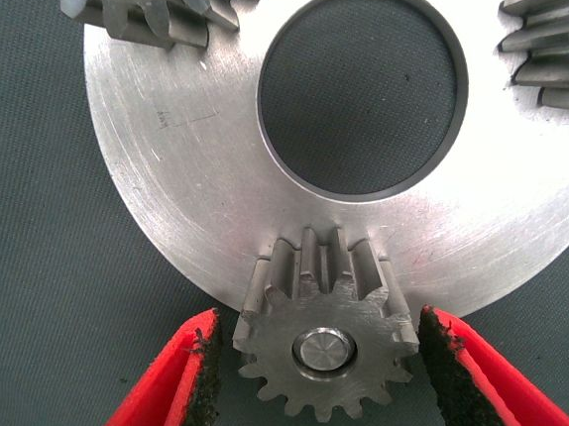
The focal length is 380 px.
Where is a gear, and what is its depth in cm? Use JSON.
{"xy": [325, 329], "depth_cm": 8.5}
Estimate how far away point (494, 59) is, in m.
0.09
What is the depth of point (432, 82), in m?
0.09
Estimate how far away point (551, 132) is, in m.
0.09
